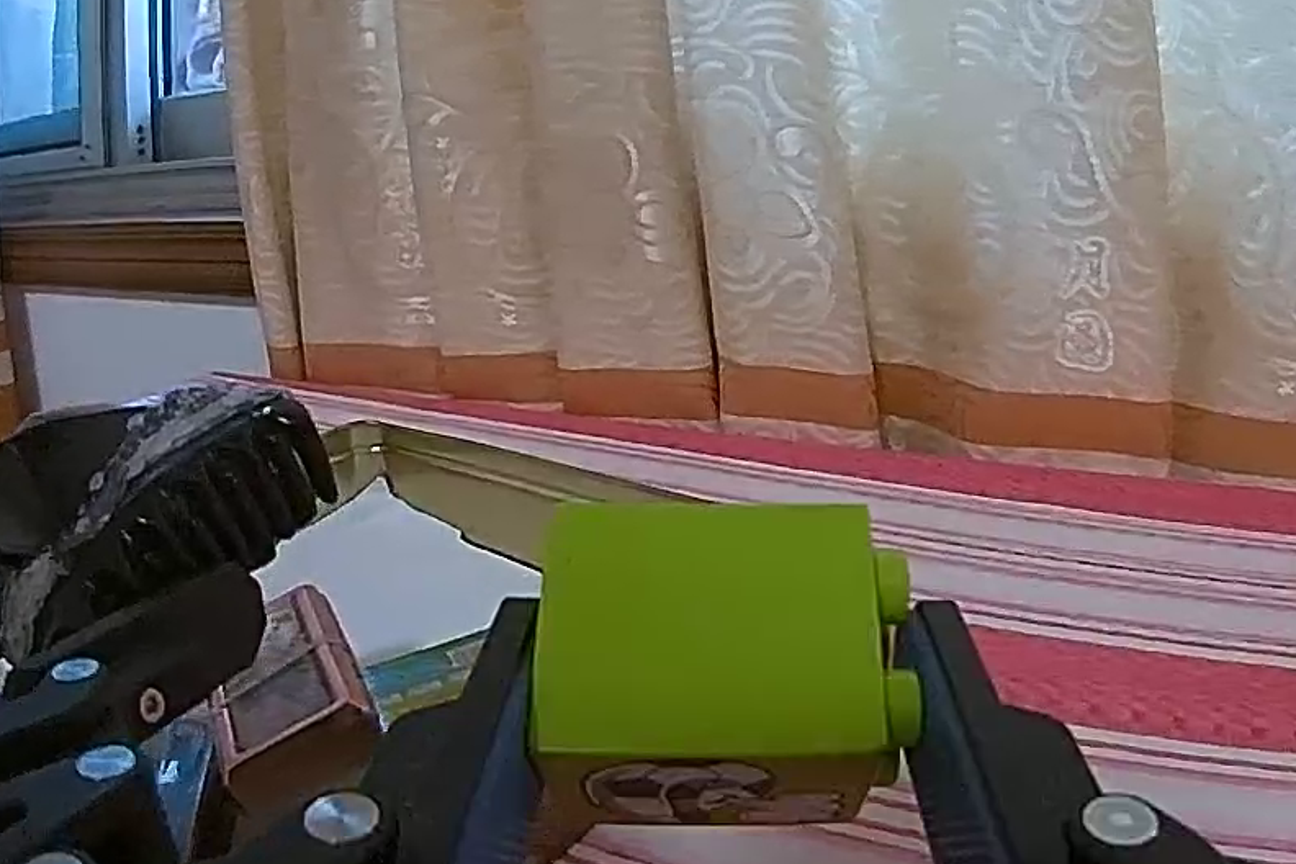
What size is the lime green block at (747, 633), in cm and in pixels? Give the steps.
Actual size ~ 3.8 cm
Edge pixels: (535, 633), (884, 633)
Apparent size = 884 - 535 = 349 px
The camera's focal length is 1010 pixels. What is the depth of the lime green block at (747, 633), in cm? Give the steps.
Depth = focal length * actual size / apparent size = 1010 * 3.8 / 349 = 11.0 cm
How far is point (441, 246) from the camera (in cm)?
58.2
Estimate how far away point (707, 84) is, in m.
0.484
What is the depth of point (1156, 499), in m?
0.447
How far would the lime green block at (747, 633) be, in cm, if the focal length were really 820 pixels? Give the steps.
Depth = focal length * actual size / apparent size = 820 * 3.8 / 349 = 8.9 cm
